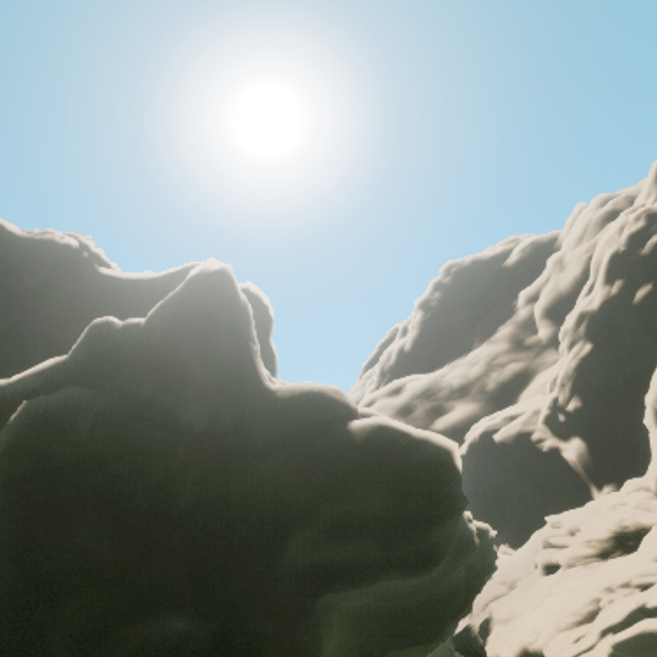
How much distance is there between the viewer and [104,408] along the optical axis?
32.0 ft

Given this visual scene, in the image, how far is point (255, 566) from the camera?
8.66 meters

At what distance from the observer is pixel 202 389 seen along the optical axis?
1028cm

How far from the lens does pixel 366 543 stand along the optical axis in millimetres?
9222

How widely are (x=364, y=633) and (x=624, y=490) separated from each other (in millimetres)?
26701

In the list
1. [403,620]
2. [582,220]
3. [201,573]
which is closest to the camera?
[201,573]

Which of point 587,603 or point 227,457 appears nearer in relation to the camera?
point 227,457

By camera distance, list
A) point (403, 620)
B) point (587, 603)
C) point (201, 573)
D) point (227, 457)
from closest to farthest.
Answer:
point (201, 573) → point (227, 457) → point (403, 620) → point (587, 603)

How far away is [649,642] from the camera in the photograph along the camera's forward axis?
1347 centimetres

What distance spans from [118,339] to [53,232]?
4069 cm

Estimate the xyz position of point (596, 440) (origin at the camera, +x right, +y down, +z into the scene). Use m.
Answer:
(22.52, 9.60, 48.18)

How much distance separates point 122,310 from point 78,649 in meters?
38.6

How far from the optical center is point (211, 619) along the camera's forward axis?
26.7 feet

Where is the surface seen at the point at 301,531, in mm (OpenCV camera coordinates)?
(-451, 3278, 8852)

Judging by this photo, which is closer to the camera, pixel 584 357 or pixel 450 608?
pixel 450 608

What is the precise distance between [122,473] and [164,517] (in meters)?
1.01

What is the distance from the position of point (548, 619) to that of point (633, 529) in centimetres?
805

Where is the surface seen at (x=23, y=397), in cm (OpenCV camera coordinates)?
(-642, 149, 1147)

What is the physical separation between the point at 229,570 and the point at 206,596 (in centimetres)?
57

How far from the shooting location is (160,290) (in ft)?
149

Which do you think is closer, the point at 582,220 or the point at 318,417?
the point at 318,417

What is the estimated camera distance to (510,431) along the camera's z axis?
55572 mm

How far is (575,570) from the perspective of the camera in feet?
87.0
